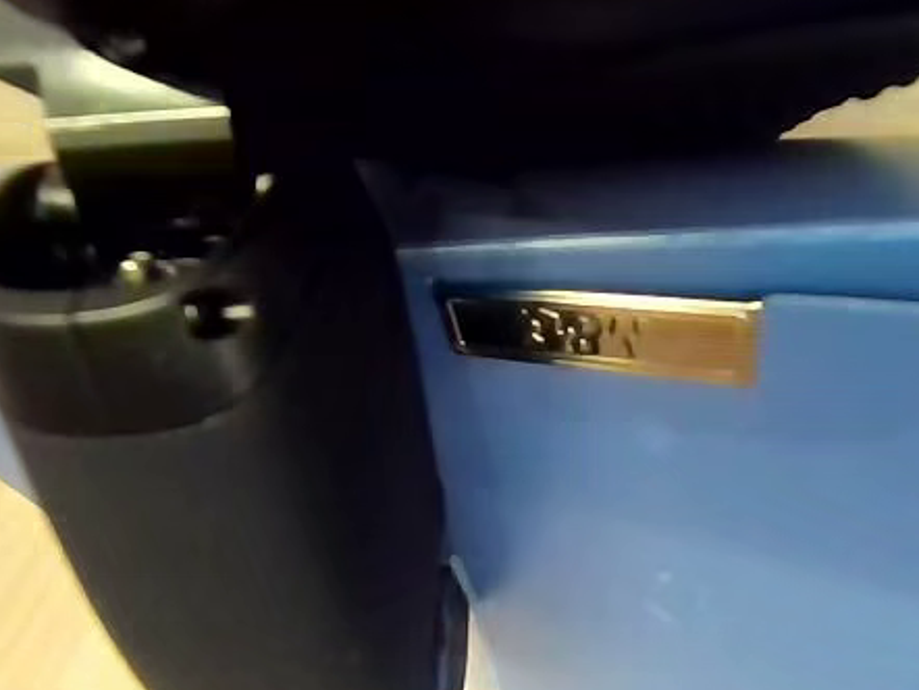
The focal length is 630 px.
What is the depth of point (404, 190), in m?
0.073
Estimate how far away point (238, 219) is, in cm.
5.1
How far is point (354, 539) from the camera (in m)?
0.061
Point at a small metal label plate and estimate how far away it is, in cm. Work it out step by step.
Pixel: (604, 337)
Endpoints: (450, 325), (757, 344)
Size in the image = sqrt((757 - 450)**2 + (344 - 325)**2) = 308 px
Real size ~ 3.2 cm
Depth = focal length * real size / size in the image = 630 * 3.2 / 308 = 6.5 cm
